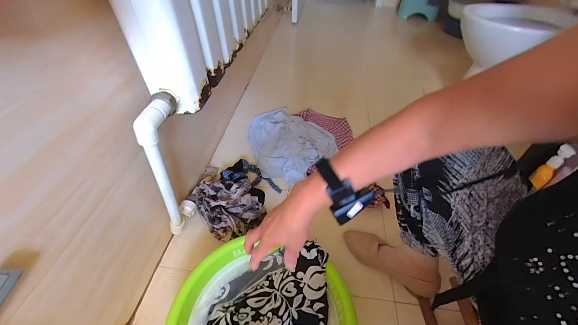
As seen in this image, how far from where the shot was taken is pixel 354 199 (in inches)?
15.23

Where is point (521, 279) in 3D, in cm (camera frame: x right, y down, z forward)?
(22.7, 11.4, 25.1)

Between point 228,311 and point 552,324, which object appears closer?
point 552,324

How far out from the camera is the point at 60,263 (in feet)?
1.335

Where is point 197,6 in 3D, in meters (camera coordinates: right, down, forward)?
(-0.170, -0.292, 0.480)

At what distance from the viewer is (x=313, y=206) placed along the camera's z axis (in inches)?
14.42

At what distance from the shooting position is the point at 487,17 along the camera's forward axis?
94.5 cm

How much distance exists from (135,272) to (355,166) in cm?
57.5

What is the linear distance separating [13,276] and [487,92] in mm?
577

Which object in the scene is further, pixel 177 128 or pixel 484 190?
pixel 177 128

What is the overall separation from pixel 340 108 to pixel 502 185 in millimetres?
1032

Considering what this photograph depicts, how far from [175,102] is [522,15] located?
1239 millimetres

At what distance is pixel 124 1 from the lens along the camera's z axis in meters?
0.379

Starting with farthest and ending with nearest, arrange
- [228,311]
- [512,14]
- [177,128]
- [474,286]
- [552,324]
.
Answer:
[512,14], [177,128], [228,311], [474,286], [552,324]

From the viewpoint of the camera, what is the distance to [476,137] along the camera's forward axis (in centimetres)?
28.0

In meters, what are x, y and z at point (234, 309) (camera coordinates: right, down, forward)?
(-0.116, 0.311, 0.545)

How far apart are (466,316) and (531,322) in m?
0.282

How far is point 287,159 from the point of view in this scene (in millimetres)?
896

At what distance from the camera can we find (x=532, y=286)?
9.45 inches

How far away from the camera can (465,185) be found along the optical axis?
0.389 m

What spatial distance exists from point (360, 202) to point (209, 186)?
509 millimetres

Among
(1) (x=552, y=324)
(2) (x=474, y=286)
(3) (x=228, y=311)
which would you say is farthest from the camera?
(3) (x=228, y=311)

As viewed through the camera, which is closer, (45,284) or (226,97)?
(45,284)
